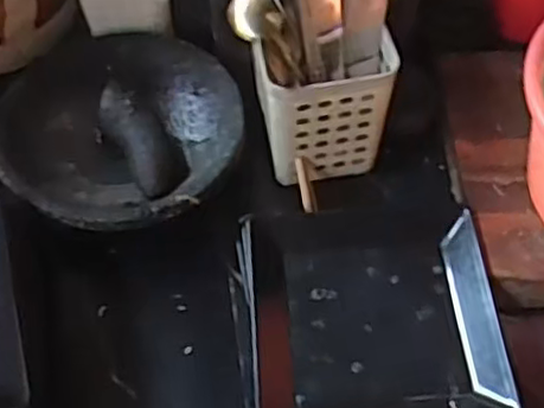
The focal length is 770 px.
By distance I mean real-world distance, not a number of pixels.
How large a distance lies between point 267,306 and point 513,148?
0.278 meters

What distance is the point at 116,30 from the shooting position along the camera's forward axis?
0.788 metres

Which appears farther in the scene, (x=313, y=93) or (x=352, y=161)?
(x=352, y=161)

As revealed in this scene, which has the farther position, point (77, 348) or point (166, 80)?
point (166, 80)

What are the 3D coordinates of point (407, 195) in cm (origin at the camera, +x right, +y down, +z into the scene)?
(13.5, -0.9, 77.1)

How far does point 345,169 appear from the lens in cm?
72.9

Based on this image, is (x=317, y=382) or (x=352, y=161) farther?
(x=352, y=161)

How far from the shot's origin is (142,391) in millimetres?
613

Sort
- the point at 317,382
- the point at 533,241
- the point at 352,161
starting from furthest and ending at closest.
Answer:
1. the point at 352,161
2. the point at 533,241
3. the point at 317,382

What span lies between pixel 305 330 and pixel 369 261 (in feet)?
0.283

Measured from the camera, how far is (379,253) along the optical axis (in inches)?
26.23

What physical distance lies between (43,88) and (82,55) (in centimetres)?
5.7

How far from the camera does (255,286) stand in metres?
0.637

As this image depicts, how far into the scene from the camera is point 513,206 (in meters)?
0.677

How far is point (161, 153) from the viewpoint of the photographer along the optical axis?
0.684 m

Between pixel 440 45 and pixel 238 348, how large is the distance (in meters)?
0.384

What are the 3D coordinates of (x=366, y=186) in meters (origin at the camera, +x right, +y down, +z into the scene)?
(0.097, -0.018, 0.787)

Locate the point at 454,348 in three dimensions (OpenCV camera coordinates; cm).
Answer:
(14.5, 11.4, 60.7)

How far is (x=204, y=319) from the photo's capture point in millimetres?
652

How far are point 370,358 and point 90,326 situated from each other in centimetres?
23.0

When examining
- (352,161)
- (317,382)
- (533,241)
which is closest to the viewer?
(317,382)

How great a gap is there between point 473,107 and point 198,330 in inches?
13.39

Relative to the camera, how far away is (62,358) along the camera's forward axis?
0.626 metres
